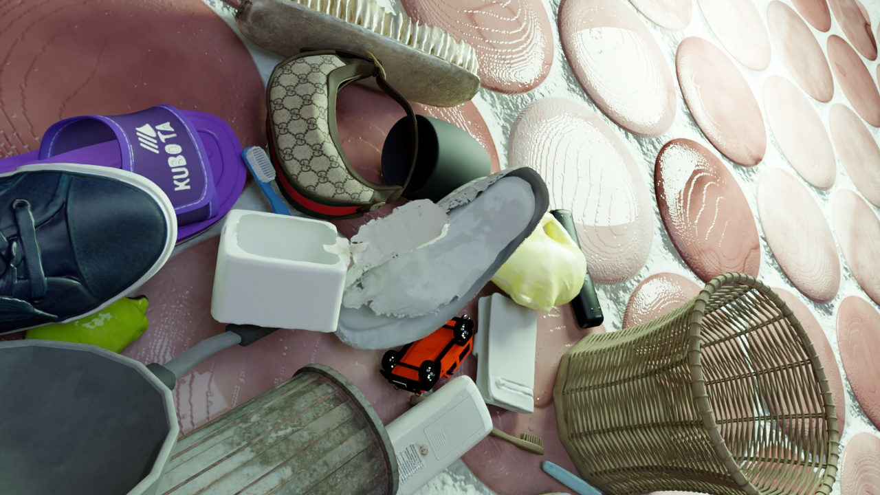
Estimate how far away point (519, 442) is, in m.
0.612
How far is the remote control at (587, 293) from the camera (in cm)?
77.3
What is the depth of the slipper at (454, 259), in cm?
59.7
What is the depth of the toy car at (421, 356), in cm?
59.0
